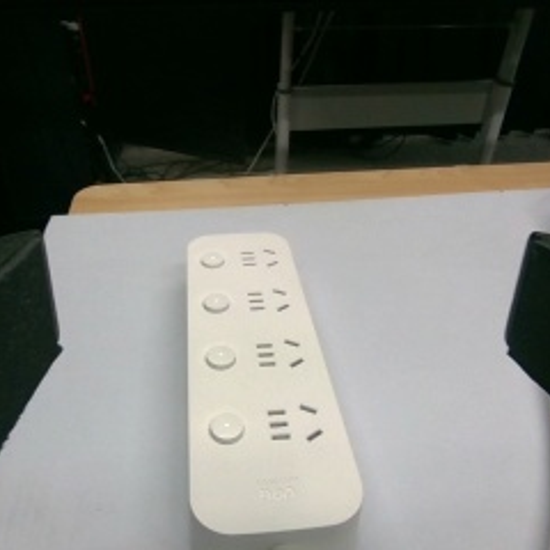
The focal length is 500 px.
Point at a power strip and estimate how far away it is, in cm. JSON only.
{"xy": [260, 390], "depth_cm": 22.8}
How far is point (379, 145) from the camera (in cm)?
219.5
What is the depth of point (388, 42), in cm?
193.6
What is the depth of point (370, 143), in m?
2.176
